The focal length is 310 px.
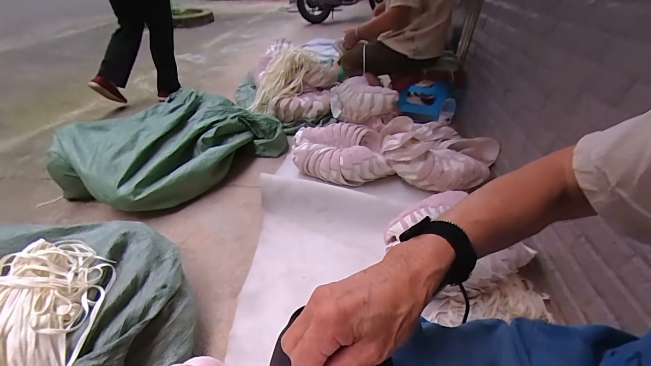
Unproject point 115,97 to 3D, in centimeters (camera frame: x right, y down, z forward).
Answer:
(-143.7, -58.3, 210.1)

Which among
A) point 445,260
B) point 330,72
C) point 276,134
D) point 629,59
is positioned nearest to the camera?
point 445,260

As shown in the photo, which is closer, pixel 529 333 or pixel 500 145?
pixel 529 333

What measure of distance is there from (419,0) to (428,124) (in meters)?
0.61

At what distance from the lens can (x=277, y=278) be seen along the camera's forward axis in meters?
0.89

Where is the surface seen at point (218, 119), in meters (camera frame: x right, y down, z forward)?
(-0.499, -0.300, 1.439)

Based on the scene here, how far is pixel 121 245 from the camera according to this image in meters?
0.70

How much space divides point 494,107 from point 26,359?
1444 mm

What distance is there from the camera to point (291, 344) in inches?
9.17

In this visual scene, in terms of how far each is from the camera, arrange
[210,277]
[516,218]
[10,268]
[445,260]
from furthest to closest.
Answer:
[210,277] → [10,268] → [516,218] → [445,260]

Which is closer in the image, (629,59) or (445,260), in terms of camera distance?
(445,260)

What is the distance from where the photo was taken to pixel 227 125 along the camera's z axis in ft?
4.42

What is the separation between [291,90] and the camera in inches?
67.78

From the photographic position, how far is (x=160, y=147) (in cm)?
115.5

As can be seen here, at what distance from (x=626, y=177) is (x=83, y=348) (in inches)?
30.32

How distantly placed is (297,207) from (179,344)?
1.769 ft

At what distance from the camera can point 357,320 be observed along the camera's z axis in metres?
0.21

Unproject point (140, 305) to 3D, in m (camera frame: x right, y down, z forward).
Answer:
(-0.379, 0.251, 0.630)

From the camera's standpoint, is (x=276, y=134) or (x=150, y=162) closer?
(x=150, y=162)

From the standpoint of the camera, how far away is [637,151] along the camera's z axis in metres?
0.24

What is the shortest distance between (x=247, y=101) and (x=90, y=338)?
1813 millimetres

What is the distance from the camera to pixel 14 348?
489 mm

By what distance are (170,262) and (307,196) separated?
0.48m
